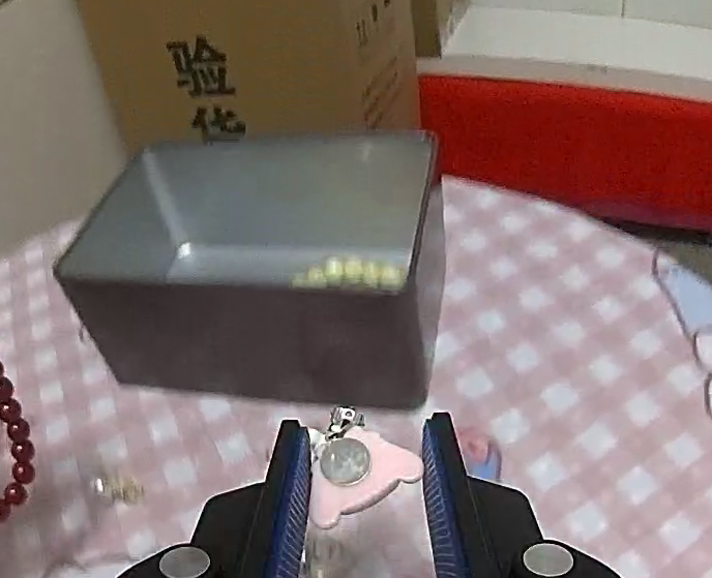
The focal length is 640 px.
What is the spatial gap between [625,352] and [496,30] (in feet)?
3.95

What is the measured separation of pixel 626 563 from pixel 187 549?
16.9 centimetres

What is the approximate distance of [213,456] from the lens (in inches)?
9.71

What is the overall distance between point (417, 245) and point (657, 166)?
1131 millimetres

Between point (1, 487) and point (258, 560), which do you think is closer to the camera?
point (258, 560)

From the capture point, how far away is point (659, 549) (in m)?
0.19

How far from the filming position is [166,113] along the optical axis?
1004 mm

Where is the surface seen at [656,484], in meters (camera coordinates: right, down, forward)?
(0.110, 0.072, 0.209)

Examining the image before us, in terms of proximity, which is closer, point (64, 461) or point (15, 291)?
point (64, 461)

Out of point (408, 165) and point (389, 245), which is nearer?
point (408, 165)

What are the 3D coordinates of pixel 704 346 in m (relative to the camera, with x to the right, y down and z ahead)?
(0.151, 0.025, 0.248)

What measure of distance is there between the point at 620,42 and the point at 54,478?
131.8 centimetres

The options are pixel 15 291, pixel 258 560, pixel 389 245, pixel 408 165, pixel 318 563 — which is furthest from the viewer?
pixel 15 291

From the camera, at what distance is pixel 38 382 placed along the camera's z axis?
0.29m

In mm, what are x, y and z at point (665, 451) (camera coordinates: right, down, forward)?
(118, 62, 218)

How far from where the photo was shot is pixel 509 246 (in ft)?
1.02

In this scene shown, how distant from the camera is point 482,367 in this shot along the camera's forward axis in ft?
0.86

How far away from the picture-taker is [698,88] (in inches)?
41.78

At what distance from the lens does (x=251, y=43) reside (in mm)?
852

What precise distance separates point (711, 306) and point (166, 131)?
951 mm

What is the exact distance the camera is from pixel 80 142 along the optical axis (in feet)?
3.28

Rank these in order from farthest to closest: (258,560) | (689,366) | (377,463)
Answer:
(689,366)
(377,463)
(258,560)

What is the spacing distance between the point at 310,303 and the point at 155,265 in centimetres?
13.6
